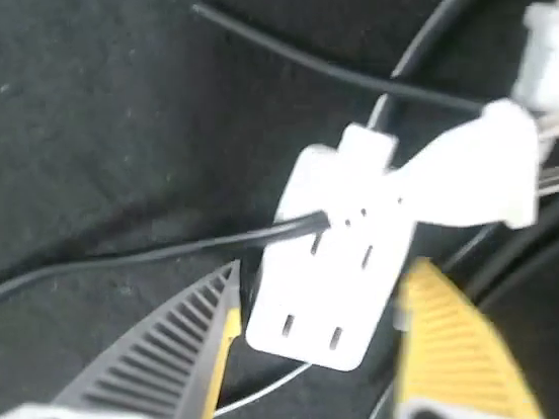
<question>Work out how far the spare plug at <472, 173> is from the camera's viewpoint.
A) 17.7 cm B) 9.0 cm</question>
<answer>B) 9.0 cm</answer>
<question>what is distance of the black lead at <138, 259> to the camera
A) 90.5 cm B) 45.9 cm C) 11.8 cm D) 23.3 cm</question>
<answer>C) 11.8 cm</answer>
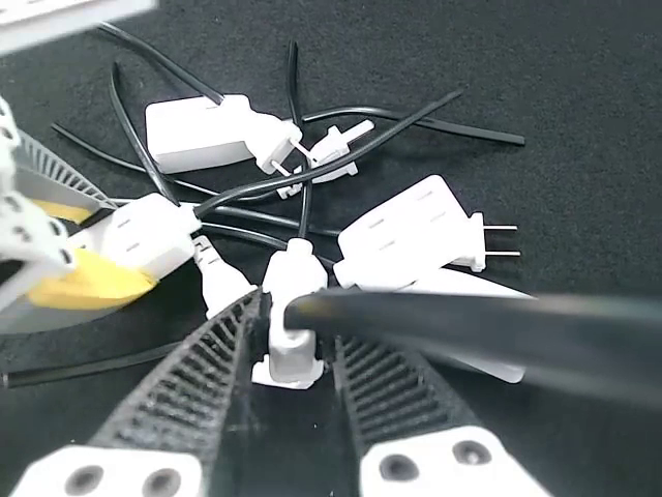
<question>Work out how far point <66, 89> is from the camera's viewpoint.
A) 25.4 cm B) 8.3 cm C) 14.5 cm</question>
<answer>A) 25.4 cm</answer>
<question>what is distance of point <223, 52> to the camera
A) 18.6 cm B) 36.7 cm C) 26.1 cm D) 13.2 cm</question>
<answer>C) 26.1 cm</answer>
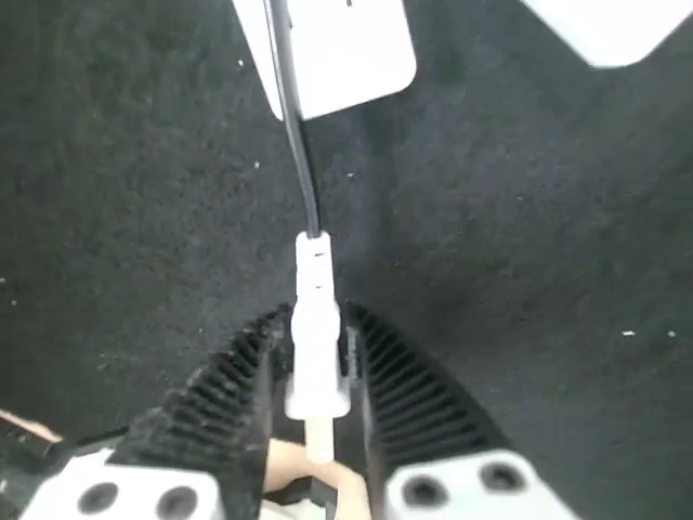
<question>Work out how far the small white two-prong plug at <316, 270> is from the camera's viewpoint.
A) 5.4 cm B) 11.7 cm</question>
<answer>B) 11.7 cm</answer>
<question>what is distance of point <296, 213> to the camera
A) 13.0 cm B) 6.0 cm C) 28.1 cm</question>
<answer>A) 13.0 cm</answer>
